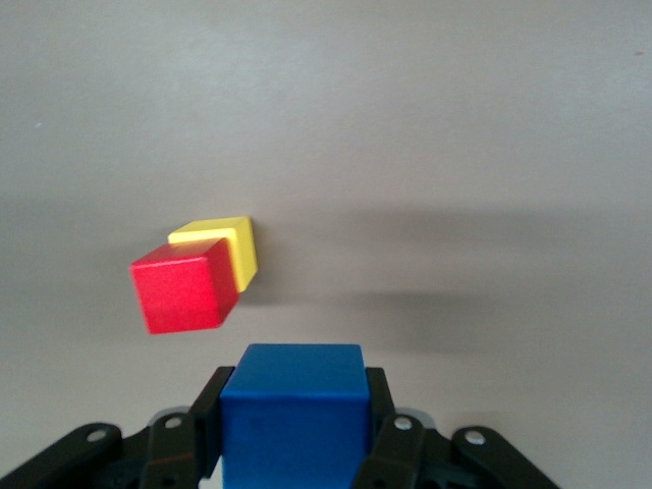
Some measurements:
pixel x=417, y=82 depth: 29.8 cm
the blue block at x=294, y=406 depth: 12.9 cm
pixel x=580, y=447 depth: 37.9 cm
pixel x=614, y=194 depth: 31.4 cm
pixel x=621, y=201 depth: 31.5 cm
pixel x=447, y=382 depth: 36.5 cm
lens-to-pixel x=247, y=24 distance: 29.2 cm
